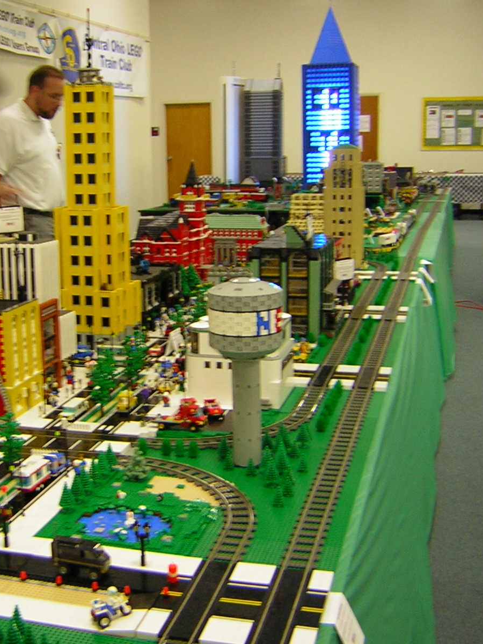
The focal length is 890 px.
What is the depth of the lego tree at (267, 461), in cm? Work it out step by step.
Endpoints: (270, 449), (263, 477)
Actual size ≈ 6.4 cm
Size in pixels = √((270 − 263)² + (477 − 449)²) = 29 px
Distance from the camera = focal length × actual size ÷ size in pixels = 890 × 6.4 ÷ 29 = 196.4 cm
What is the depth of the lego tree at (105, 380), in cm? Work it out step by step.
Endpoints: (108, 347), (102, 405)
Actual size ≈ 15.5 cm
Size in pixels = √((108 − 102)² + (405 − 347)²) = 58 px
Distance from the camera = focal length × actual size ÷ size in pixels = 890 × 15.5 ÷ 58 = 237.8 cm
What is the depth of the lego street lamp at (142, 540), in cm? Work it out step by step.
Endpoints: (147, 522), (141, 565)
Actual size ≈ 7.5 cm
Size in pixels = √((147 − 141)² + (565 − 522)²) = 43 px
Distance from the camera = focal length × actual size ÷ size in pixels = 890 × 7.5 ÷ 43 = 155.2 cm
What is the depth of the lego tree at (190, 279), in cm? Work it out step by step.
Endpoints: (190, 264), (190, 297)
Actual size ≈ 15.7 cm
Size in pixels = 297 − 264 = 33 px
Distance from the camera = focal length × actual size ÷ size in pixels = 890 × 15.7 ÷ 33 = 423.4 cm
